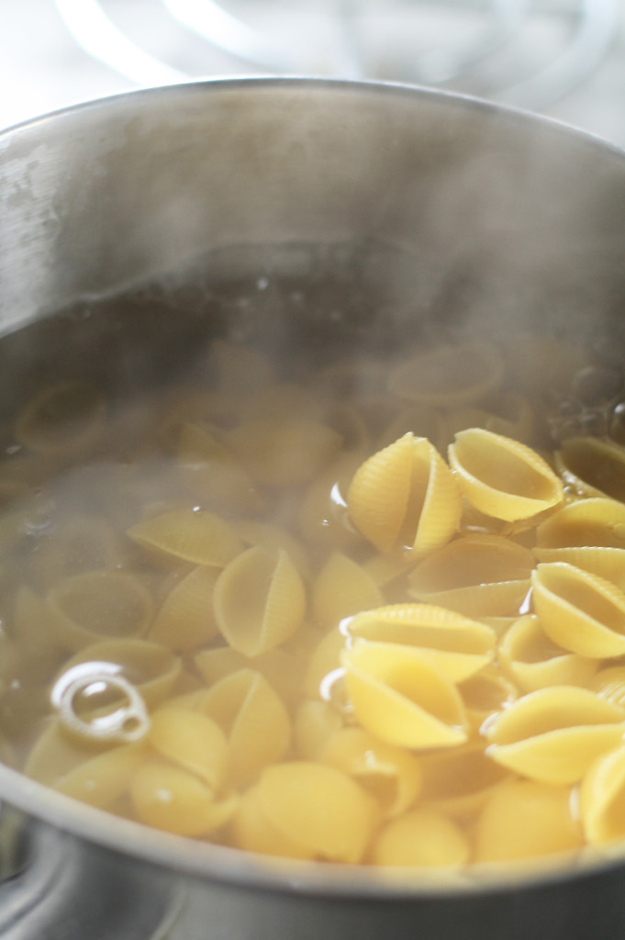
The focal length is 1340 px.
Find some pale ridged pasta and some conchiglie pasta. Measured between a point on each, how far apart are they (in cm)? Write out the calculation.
Pale ridged pasta: pixel (429, 635), depth ≈ 27.4 cm
Conchiglie pasta: pixel (405, 497), depth ≈ 30.1 cm
Offset across the image ≈ 2.8 cm
Depth offset = 30.1 - 27.4 = 2.7 cm
Total distance = √(offset across the image² + depth offset²) = √(2.8² + 2.7²) = 3.9 cm
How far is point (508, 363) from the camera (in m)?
0.354
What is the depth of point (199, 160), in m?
0.332
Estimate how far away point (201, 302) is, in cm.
35.8
